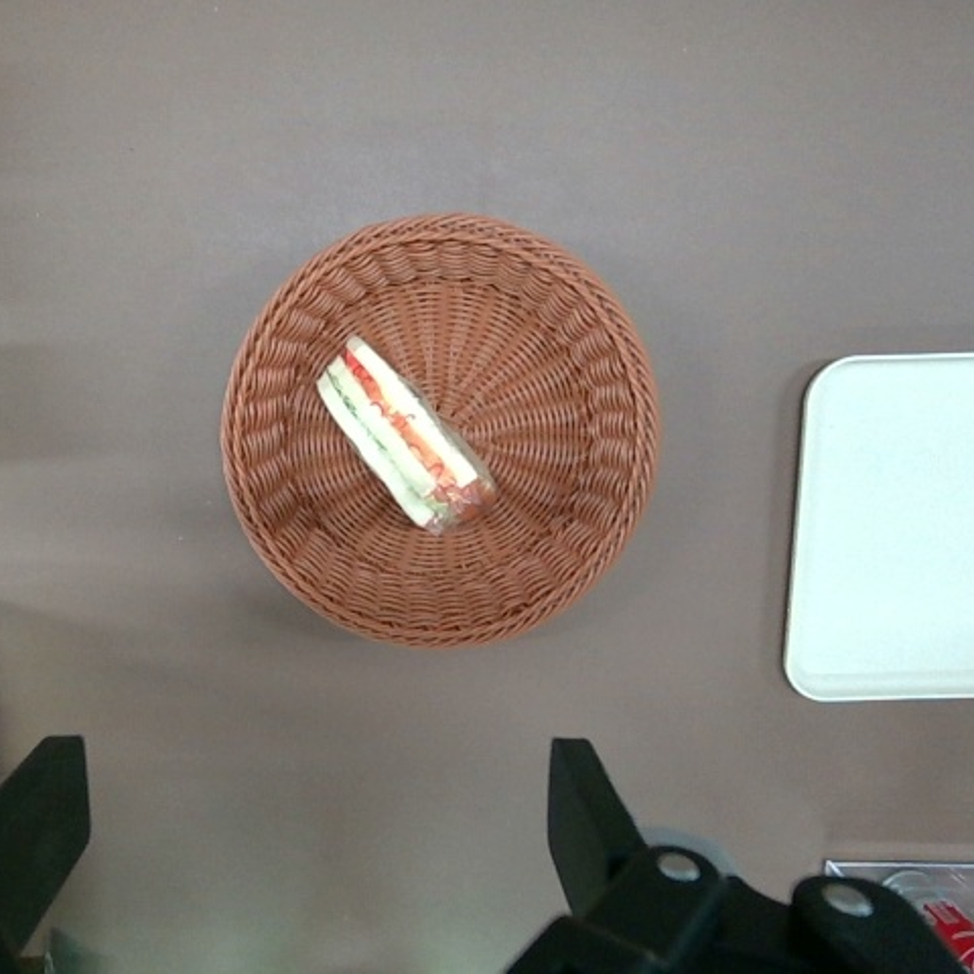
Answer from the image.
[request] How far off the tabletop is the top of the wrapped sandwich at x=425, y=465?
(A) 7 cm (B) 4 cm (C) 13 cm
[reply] C
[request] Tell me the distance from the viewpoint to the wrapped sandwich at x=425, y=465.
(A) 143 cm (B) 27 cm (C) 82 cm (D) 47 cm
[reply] D
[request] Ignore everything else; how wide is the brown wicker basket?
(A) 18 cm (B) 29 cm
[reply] B
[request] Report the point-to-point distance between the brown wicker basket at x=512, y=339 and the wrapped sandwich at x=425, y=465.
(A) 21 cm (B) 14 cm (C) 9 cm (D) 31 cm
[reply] B
